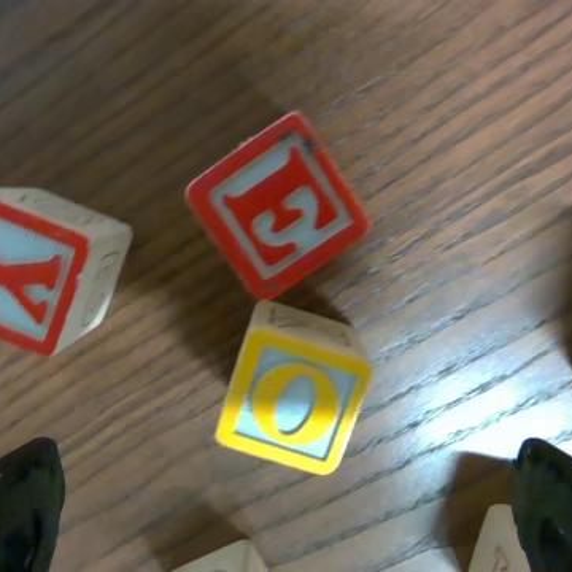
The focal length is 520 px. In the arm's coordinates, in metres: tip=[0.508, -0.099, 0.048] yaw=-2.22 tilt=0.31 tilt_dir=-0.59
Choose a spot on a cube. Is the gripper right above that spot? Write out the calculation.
Cube: pixel (301, 378)
Going straight down, the gripper lands at: (279, 420)
Offset right in the picture ≈ 0.005 m
Offset up in the picture ≈ 0.010 m
Picture right, in the arm's axes = (cos(yaw), sin(yaw)) = (cos(-2.22), sin(-2.22)) = (-0.605, -0.797)
Picture up, in the arm's axes = (-sin(yaw), cos(yaw)) = (0.797, -0.605)
Move = offset right × picture right + offset up × picture up = 0.005 × (-0.605, -0.797) + 0.010 × (0.797, -0.605) = (0.005, -0.010) m
New position = tip + move = (0.508, -0.099) + (0.005, -0.010) = (0.513, -0.109) m
Distance to move = √(0.005² + (-0.010)²) = 0.011 m
Lined up (within 0.02 m)? 0.011 < 0.02, so yes
